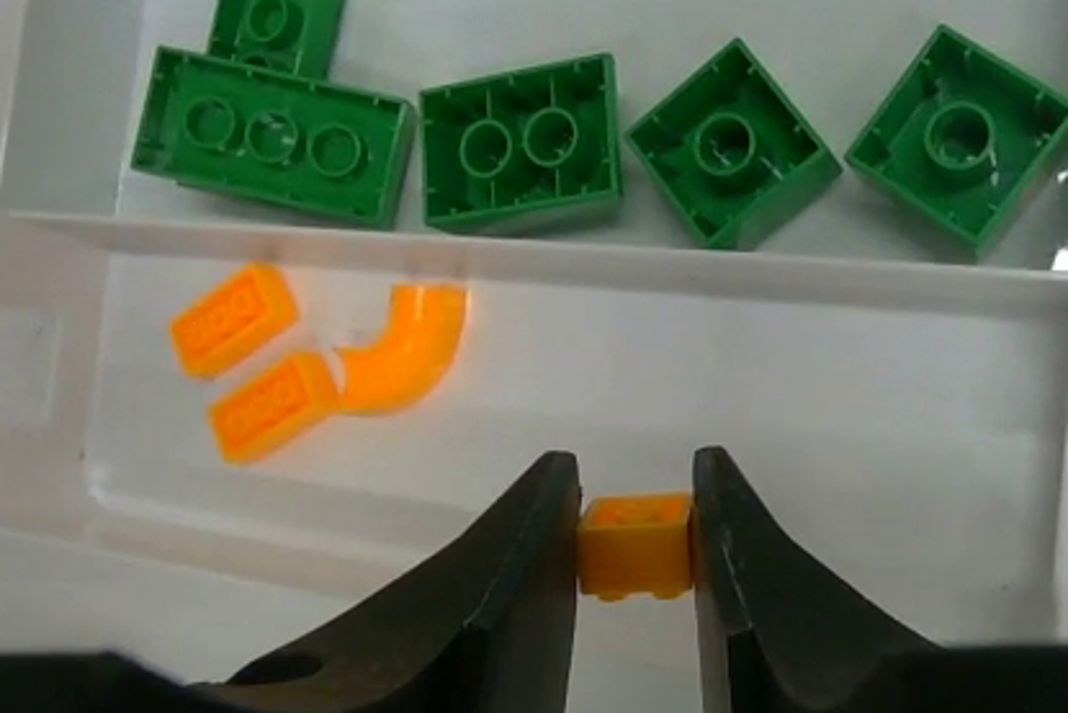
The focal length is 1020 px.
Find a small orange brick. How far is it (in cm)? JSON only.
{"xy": [639, 549], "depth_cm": 13.9}
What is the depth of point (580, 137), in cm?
21.8
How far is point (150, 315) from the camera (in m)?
0.282
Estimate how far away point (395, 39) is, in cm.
26.1
